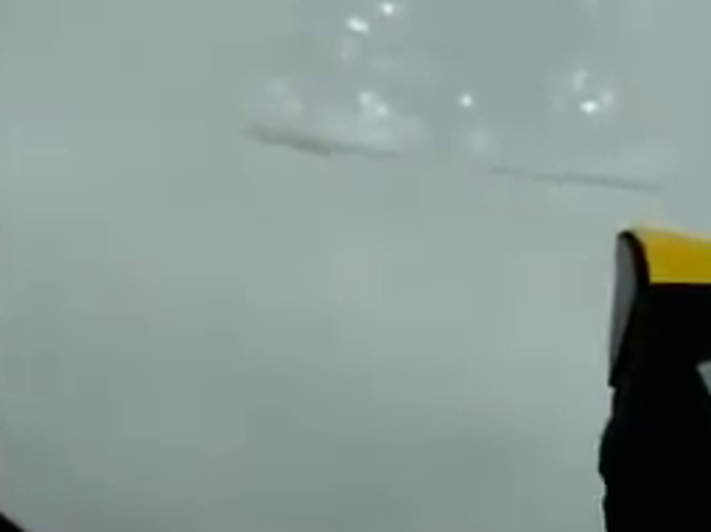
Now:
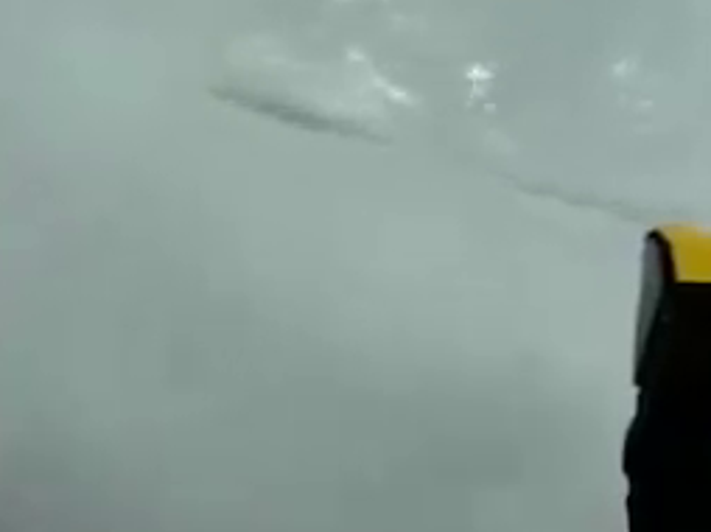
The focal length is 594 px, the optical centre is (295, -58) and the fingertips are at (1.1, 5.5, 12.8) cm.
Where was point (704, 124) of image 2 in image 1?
[654, 118]
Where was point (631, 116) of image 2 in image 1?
[592, 117]
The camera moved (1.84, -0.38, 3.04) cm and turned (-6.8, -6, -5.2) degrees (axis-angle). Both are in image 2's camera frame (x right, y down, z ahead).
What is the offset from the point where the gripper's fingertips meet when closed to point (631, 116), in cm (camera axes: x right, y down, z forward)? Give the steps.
Same point in image 1: (592, 117)
Lens distortion: too large to triangulate
Estimated depth ~ 18.1 cm
Right of the camera ~ 12.0 cm
Down from the camera ~ 6.2 cm
From the fingertips = (right, down, depth) - fingertips = (12.0, 6.2, 18.1) - (1.1, 5.5, 12.8) = (10.9, 0.7, 5.3) cm
Between the fingers? no
